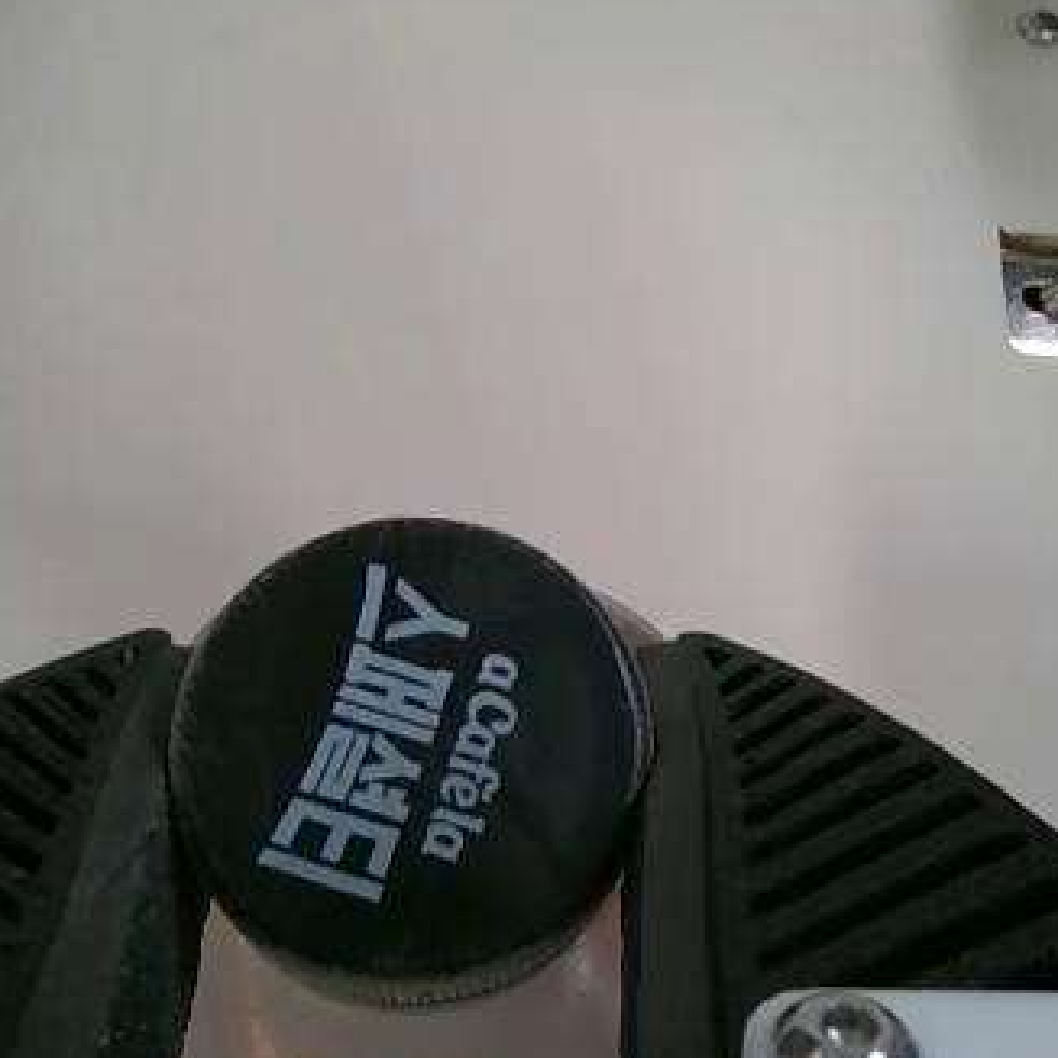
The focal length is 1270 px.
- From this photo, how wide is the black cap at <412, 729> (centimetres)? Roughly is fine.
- Approximately 4 cm.
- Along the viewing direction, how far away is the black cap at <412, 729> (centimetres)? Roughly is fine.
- Approximately 11 cm.
